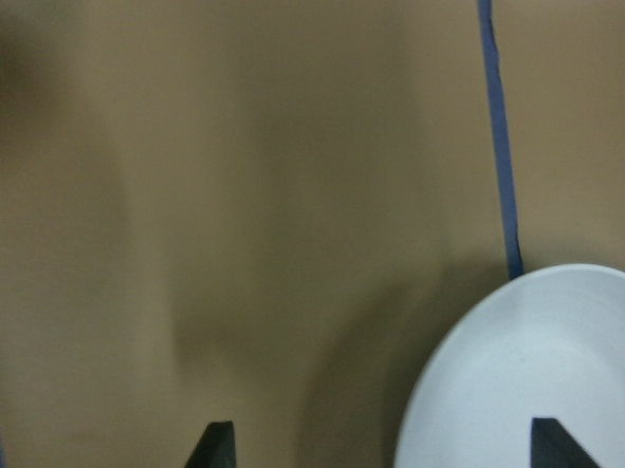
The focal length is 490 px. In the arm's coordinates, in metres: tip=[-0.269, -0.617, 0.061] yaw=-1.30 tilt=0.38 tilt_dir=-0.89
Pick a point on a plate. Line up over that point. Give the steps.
Plate: pixel (572, 343)
Where the gripper would land: (318, 386)
Gap right in the image ≈ 0.147 m
Gap up in the image ≈ 0.010 m
Image right, in the arm's axes = (cos(yaw), sin(yaw)) = (cos(-1.30), sin(-1.30)) = (0.267, -0.964)
Image up, in the arm's axes = (-sin(yaw), cos(yaw)) = (0.964, 0.267)
Move = gap right × image right + gap up × image up = 0.147 × (0.267, -0.964) + 0.010 × (0.964, 0.267) = (0.049, -0.139) m
New position = tip + move = (-0.269, -0.617) + (0.049, -0.139) = (-0.220, -0.756) m
Length of the move = √(0.049² + (-0.139)²) = 0.147 m
Lined up already (within 0.02 m)? 0.147 ≥ 0.02, so no
